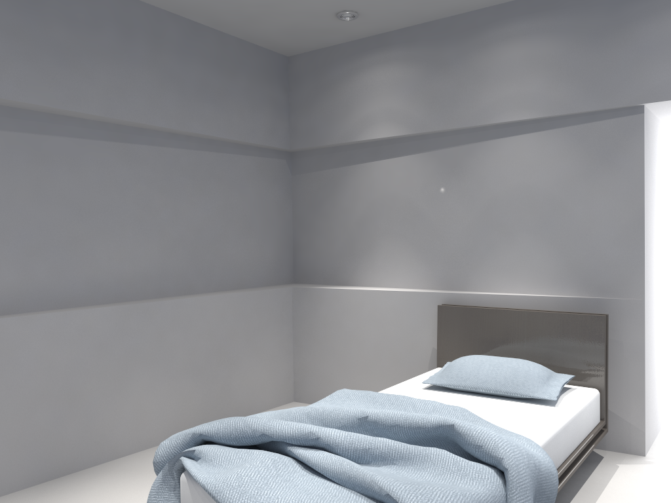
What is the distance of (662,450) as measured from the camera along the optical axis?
3404 mm

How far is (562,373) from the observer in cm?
335

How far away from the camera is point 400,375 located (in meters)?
4.08

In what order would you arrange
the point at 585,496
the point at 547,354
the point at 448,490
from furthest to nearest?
the point at 547,354, the point at 585,496, the point at 448,490

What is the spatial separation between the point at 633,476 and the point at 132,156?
11.2 ft

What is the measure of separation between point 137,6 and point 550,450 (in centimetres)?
334

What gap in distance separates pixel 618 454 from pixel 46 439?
3198mm

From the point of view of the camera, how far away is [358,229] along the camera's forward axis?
447cm

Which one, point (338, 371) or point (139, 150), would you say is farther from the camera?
point (338, 371)

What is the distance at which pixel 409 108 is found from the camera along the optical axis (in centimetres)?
409

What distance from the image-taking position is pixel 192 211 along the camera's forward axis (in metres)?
4.03

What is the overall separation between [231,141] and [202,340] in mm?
1472

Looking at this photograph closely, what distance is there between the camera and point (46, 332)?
3098 millimetres

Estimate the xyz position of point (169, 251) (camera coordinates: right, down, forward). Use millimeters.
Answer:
(-1109, 2, 3880)

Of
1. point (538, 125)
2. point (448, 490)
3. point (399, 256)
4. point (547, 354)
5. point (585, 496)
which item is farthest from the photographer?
point (399, 256)

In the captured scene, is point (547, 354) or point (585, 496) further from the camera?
point (547, 354)

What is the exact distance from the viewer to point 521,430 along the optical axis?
2.54 m

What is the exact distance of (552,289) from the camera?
11.8 feet

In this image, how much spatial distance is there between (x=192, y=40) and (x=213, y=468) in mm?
2902

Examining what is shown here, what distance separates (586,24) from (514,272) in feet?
5.06

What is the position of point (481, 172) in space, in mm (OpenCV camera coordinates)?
(973, -525, 3861)

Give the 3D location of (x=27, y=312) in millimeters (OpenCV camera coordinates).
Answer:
(-1667, 331, 3142)
